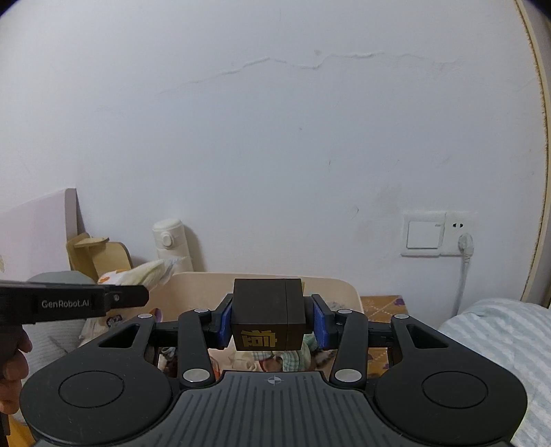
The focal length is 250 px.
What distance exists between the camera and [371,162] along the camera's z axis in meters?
0.406

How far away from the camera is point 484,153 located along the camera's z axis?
0.347 metres

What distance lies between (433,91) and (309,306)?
0.449 metres

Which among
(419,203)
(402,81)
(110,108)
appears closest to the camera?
(402,81)

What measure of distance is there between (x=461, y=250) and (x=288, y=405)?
1.719 ft

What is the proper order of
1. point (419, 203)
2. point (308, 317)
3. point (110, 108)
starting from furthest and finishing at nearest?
1. point (110, 108)
2. point (419, 203)
3. point (308, 317)

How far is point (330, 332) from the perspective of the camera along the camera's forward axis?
0.097 meters

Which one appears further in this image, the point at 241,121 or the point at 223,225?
the point at 223,225

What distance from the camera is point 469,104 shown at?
320mm

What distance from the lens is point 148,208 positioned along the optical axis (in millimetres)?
521

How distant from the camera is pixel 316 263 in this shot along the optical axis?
49.3cm

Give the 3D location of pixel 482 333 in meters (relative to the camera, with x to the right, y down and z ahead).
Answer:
(0.347, 0.153, 0.301)

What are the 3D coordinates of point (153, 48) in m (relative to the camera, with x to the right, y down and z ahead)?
(-0.255, -0.410, 0.385)

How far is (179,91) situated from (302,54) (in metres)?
0.242

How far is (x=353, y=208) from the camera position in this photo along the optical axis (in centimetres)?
44.1

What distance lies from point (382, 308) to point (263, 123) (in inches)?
15.82

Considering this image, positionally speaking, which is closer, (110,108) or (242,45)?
(242,45)

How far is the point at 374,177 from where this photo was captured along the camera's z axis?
1.362ft

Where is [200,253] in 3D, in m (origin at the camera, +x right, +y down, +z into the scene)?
(-0.157, 0.026, 0.535)

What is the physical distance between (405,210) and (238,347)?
0.410 metres

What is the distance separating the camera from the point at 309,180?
17.28 inches

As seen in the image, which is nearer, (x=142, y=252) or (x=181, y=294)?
(x=181, y=294)

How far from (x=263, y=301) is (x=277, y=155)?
1.181 feet
